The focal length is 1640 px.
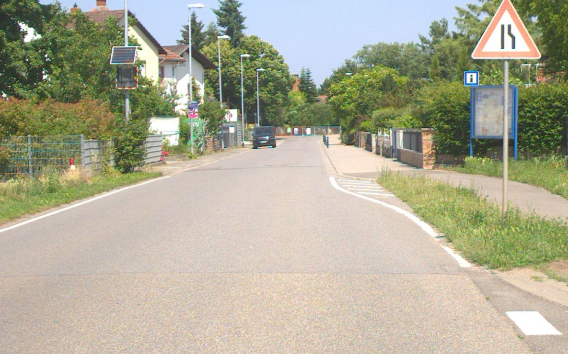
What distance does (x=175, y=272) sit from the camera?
16377 millimetres

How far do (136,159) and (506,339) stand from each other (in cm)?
4067

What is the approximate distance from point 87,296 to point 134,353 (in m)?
3.68

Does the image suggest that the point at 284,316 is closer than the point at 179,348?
No

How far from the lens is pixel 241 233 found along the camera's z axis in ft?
72.1

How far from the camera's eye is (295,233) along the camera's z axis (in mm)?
21977

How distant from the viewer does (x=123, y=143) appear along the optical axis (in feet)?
161

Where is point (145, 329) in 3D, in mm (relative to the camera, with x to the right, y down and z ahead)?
(-1009, 1110, 12027)

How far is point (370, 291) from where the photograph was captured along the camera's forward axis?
48.5ft

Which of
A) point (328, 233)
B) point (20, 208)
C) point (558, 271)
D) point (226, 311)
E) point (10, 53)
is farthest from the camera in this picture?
point (10, 53)

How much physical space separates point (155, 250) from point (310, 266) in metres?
2.81

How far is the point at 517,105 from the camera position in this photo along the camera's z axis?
151 feet

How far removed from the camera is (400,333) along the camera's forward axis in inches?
469

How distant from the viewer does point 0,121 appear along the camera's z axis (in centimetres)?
4548

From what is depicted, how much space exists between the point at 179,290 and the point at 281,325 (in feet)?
8.69

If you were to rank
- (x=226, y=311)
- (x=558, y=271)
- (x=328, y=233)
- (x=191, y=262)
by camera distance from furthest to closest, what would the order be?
1. (x=328, y=233)
2. (x=191, y=262)
3. (x=558, y=271)
4. (x=226, y=311)

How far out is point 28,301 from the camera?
14.2 metres

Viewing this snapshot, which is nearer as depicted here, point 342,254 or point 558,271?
point 558,271

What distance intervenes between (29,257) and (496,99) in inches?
1160

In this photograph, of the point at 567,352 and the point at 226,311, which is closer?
the point at 567,352

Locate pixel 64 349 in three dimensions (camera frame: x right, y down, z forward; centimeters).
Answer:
(-146, 114, 1096)

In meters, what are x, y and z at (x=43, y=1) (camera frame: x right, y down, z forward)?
(-8.16, -5.93, 55.85)

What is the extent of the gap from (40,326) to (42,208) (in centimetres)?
1736
